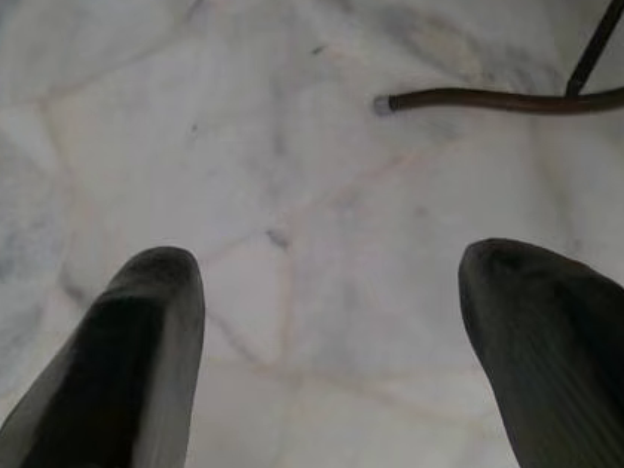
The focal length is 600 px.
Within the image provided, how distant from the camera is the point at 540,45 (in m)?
0.839

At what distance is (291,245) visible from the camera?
0.731 m

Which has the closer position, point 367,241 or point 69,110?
point 367,241

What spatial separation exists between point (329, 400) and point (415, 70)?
0.447 metres

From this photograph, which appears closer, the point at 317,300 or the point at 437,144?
the point at 317,300

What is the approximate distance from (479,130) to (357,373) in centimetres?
35.3

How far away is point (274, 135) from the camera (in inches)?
31.01

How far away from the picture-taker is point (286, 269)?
0.722 meters

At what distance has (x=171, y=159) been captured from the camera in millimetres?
782

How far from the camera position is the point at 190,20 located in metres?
0.844

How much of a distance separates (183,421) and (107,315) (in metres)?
0.019

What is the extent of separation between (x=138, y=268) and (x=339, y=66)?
77.2 centimetres

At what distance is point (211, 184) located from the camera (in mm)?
766

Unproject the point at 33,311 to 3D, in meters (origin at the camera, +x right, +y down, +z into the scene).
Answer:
(-0.339, 0.095, 0.707)

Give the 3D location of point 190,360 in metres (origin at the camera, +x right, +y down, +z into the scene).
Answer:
(-0.018, 0.019, 0.087)

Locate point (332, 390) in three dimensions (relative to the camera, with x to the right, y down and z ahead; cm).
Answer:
(2.1, 17.5, 67.5)

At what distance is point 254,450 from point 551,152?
52.0 cm

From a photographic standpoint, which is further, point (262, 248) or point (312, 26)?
point (312, 26)

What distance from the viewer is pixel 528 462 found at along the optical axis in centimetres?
8.4

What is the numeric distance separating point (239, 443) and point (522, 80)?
587mm

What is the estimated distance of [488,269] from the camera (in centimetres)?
9.4
